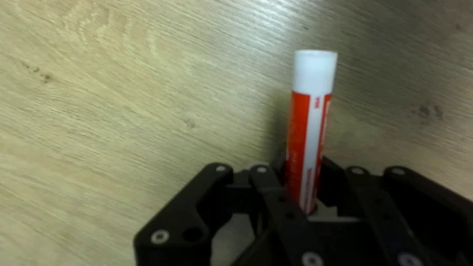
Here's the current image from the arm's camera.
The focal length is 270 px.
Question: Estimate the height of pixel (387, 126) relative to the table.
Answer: Its height is 0.0 inches.

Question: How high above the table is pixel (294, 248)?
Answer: It's 5.8 inches up.

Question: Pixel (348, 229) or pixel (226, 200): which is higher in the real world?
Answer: It's pixel (348, 229).

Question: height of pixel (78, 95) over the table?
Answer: It's 0.0 inches up.

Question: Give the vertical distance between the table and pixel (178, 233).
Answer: It's 5.4 inches up.

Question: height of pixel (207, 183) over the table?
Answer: It's 4.2 inches up.

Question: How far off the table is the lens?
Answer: The camera is at 8.4 inches.

